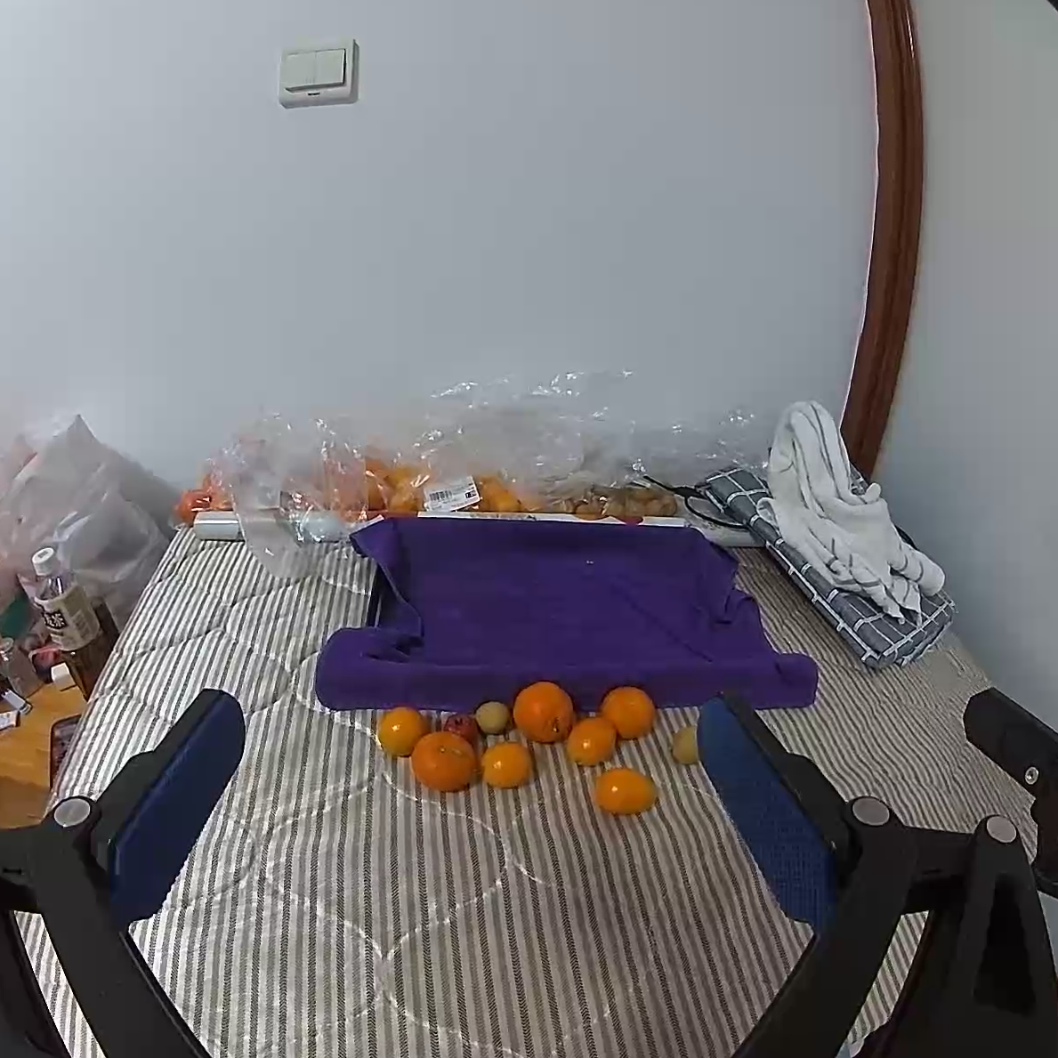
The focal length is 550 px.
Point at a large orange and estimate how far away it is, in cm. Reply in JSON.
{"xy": [542, 709], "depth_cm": 34.8}
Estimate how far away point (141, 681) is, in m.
0.38
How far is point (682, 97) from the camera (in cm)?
46.1
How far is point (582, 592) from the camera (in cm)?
50.3
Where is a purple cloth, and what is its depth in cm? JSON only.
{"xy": [488, 605], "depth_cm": 48.1}
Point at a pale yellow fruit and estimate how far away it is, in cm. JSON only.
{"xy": [492, 718], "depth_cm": 36.0}
